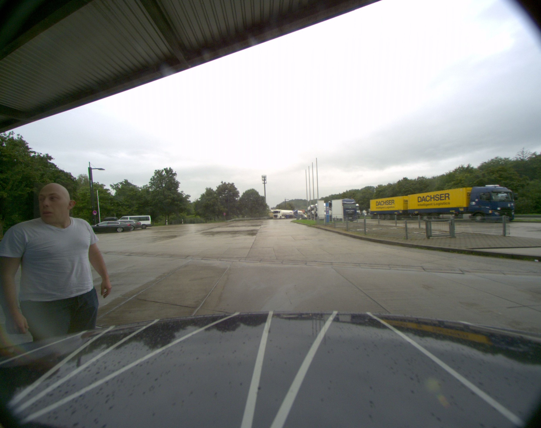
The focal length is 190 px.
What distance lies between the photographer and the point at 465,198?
21722 mm

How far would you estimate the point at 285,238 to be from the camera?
12.6m

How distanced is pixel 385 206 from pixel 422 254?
3091 cm

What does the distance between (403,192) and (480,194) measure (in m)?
32.3

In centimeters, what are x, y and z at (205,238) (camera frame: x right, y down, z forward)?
(-500, 167, 1426)

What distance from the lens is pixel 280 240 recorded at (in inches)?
481

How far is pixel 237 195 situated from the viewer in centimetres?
5946

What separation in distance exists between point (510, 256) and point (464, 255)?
3.31 feet

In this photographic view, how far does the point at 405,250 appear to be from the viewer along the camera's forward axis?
7968 millimetres

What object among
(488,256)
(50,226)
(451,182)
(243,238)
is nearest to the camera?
(50,226)

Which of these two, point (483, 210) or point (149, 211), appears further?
point (149, 211)

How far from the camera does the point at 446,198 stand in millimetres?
23801

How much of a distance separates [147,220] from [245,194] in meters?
39.7

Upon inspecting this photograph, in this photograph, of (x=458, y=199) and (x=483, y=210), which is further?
(x=458, y=199)

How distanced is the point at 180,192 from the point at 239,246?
4178 cm

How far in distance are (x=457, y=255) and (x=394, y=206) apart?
29.5 meters

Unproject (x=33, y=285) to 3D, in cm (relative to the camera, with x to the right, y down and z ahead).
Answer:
(-169, 49, 134)

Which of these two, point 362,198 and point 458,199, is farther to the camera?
point 362,198

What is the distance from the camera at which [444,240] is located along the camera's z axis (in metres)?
8.79

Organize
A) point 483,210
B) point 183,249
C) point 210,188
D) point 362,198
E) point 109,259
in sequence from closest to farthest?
point 109,259 → point 183,249 → point 483,210 → point 210,188 → point 362,198

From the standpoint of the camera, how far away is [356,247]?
8.90 meters

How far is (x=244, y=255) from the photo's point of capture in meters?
7.67

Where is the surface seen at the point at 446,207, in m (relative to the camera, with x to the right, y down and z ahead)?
(21.85, -1.08, 23.68)
